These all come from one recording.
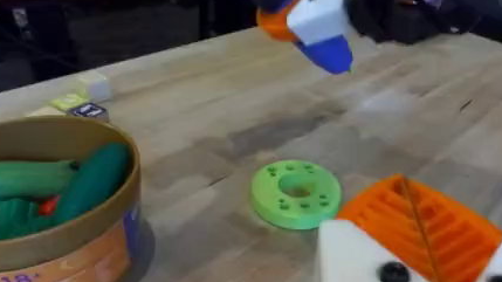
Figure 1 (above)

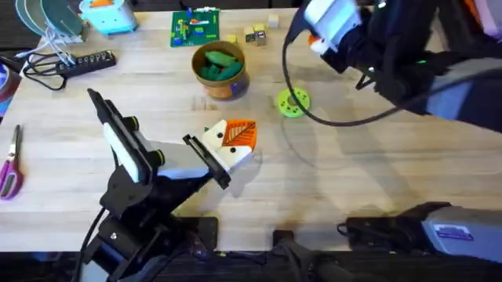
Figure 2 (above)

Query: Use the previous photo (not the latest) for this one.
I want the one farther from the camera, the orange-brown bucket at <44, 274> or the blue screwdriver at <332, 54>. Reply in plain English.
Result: The blue screwdriver sits farther back.
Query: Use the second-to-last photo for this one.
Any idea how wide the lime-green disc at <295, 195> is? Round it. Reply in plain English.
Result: 9 cm or so.
